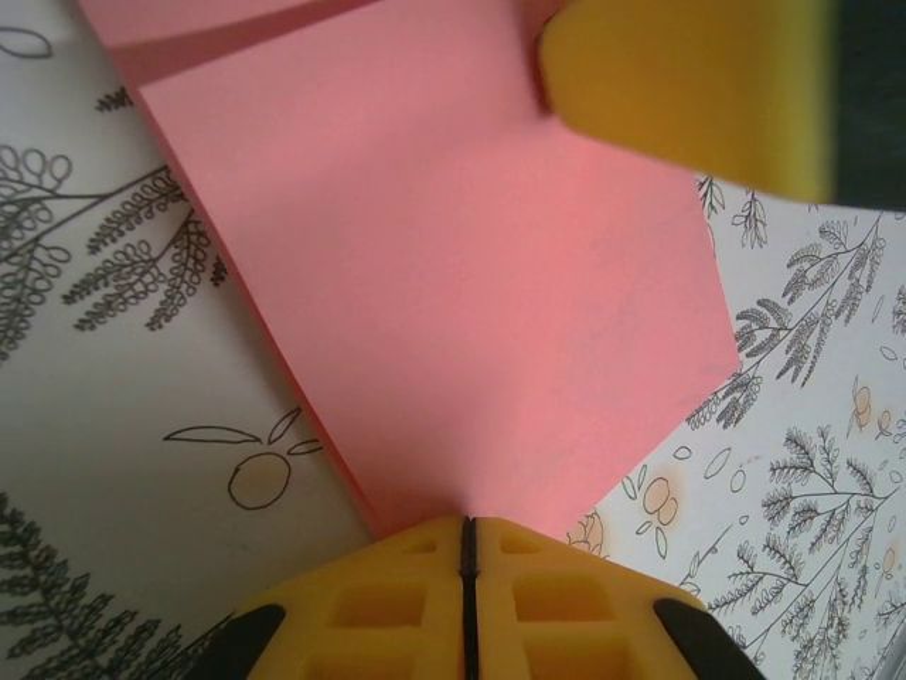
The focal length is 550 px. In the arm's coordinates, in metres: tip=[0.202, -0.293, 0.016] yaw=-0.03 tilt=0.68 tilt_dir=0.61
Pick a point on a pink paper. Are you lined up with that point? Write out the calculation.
Pink paper: at (483, 286)
Where the gripper would land if lowered vertically: (460, 537)
Error right in the picture ≈ 0.003 m
Error up in the picture ≈ 0.043 m
Picture right, in the arm's axes = (cos(yaw), sin(yaw)) = (cos(-0.03), sin(-0.03)) = (1.000, -0.030)
Picture up, in the arm's axes = (-sin(yaw), cos(yaw)) = (0.030, 1.000)
Move = error right × picture right + error up × picture up = 0.003 × (1.000, -0.030) + 0.043 × (0.030, 1.000) = (0.004, 0.043) m
Target = tip + move = (0.202, -0.293) + (0.004, 0.043) = (0.206, -0.250) m
Length of the move = √(0.004² + 0.043²) = 0.043 m
Lined up (within 0.02 m)? 0.043 ≥ 0.02, so no
